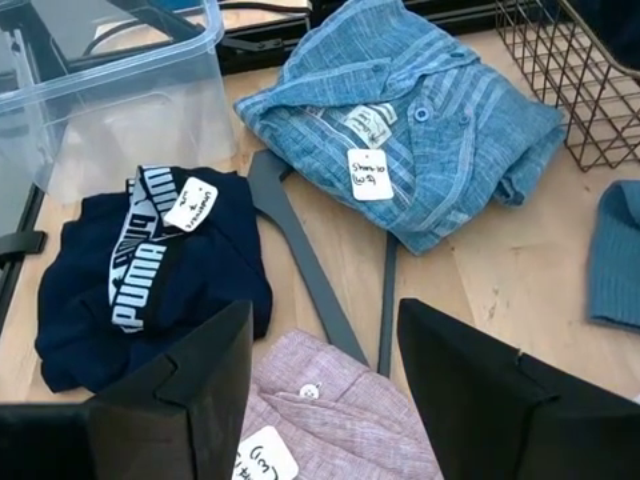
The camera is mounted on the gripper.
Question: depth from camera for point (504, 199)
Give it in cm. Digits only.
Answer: 38.5

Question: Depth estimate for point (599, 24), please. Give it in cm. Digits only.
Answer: 39.7

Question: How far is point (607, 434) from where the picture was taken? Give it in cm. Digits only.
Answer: 4.8

